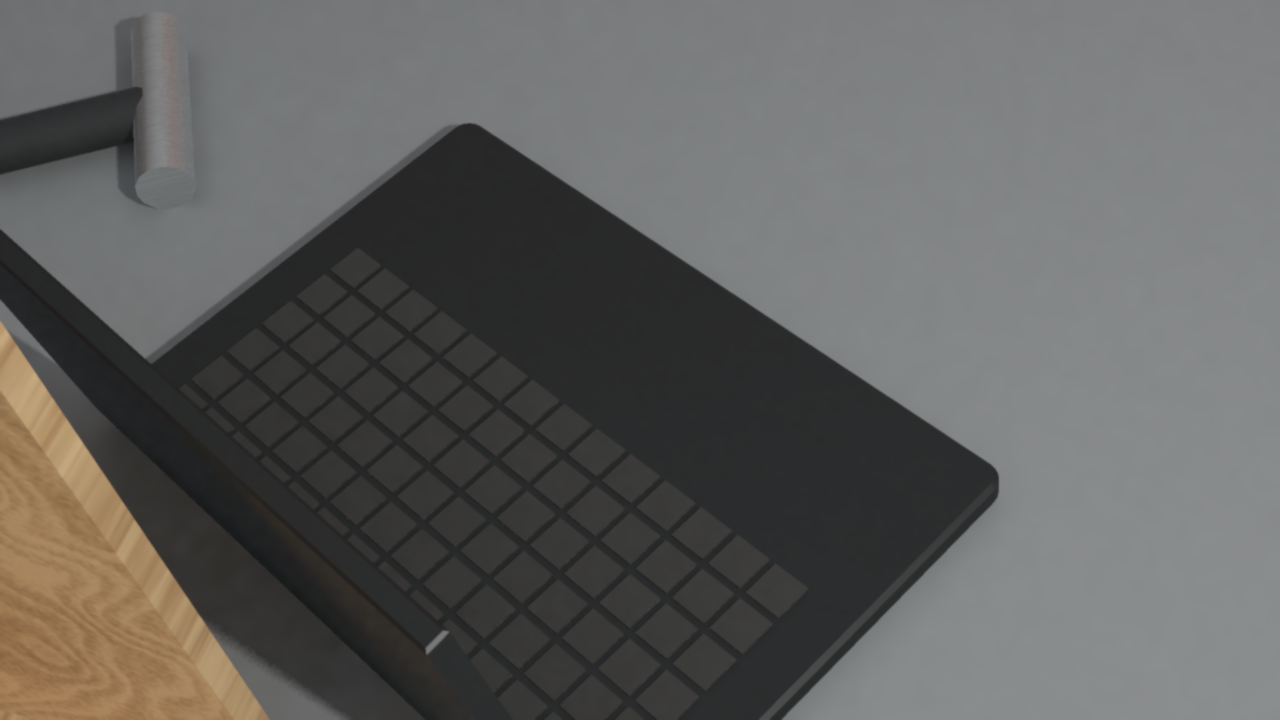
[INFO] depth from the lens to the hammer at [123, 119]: 848 millimetres
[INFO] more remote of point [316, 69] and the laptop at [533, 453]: point [316, 69]
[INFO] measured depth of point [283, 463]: 720 millimetres
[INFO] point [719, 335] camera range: 728 millimetres
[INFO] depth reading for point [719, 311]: 735 millimetres
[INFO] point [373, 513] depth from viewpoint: 699 millimetres
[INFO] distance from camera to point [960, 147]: 788 millimetres
